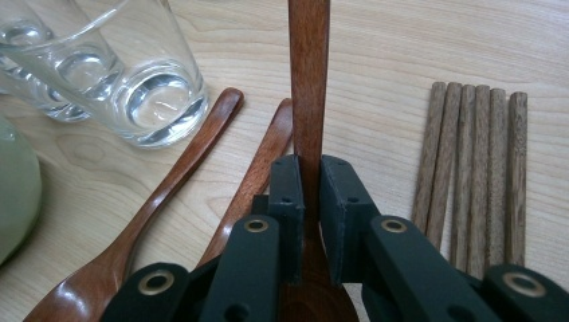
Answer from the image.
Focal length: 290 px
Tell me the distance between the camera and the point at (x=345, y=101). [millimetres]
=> 175 mm
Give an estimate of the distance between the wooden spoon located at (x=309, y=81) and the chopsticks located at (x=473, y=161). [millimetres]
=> 105 mm
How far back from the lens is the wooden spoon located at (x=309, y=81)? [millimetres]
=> 87 mm
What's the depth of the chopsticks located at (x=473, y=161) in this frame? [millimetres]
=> 142 mm
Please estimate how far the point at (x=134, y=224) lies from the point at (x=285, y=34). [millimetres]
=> 158 mm
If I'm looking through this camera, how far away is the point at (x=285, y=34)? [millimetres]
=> 209 mm
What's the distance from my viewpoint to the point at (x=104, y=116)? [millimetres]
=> 150 mm
